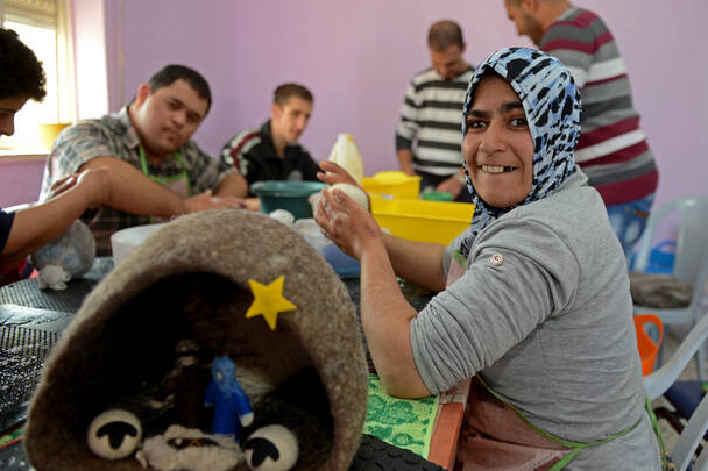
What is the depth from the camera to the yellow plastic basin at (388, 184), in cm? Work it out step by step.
Opposite edges: (362, 181), (420, 185)
Physical size across the view: about 21.0 cm
Size in pixels = sqrt((420 - 362)^2 + (185 - 181)^2) = 58 px
Focal length: about 550 px
Depth = focal length * physical size / size in pixels = 550 * 21.0 / 58 = 199.1 cm
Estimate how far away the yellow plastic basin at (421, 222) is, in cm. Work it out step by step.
Opposite edges: (371, 209), (471, 218)
Physical size across the view: about 27.8 cm
Size in pixels = sqrt((471 - 371)^2 + (218 - 209)^2) = 100 px
Depth = focal length * physical size / size in pixels = 550 * 27.8 / 100 = 152.9 cm
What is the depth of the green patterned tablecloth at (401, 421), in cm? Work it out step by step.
Opposite edges: (367, 405), (434, 428)
Physical size across the view: about 9.5 cm
Size in pixels = sqrt((434 - 367)^2 + (428 - 405)^2) = 71 px
Depth = focal length * physical size / size in pixels = 550 * 9.5 / 71 = 73.6 cm
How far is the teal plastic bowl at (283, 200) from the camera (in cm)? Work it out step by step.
Opposite edges: (250, 187), (323, 187)
Physical size across the view: about 20.0 cm
Size in pixels = 323 - 250 = 73 px
Depth = focal length * physical size / size in pixels = 550 * 20.0 / 73 = 150.7 cm
